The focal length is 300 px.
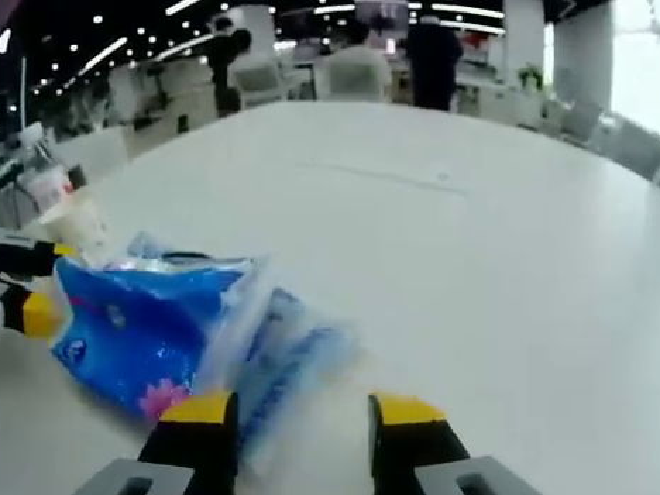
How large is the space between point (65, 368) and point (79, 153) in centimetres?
210.8

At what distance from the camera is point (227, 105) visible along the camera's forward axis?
313.9 centimetres

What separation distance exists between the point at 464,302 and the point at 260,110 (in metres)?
0.987

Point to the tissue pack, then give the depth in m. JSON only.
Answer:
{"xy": [292, 354], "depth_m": 0.160}

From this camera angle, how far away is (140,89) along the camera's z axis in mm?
4083

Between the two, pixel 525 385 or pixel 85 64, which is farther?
pixel 85 64

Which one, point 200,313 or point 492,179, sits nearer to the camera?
point 200,313

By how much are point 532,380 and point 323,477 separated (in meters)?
0.137

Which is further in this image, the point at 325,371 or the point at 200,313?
the point at 325,371

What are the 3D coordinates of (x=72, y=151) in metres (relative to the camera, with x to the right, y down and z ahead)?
(-1.733, -0.710, 1.410)

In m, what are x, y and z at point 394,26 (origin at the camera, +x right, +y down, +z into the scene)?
(0.751, -2.378, 2.517)

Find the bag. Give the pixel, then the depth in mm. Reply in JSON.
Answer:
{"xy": [147, 327], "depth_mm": 130}

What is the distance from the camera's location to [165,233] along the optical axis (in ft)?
0.990

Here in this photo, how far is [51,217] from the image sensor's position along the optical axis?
0.637ft

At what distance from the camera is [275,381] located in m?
0.143

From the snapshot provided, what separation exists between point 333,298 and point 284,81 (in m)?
2.871

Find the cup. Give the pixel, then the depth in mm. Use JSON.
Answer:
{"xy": [79, 222], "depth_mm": 206}

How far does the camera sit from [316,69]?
310.3 cm

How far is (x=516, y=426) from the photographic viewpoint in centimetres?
12.0

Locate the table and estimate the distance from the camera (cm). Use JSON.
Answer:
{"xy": [480, 257], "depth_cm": 24.3}

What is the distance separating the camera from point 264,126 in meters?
0.707
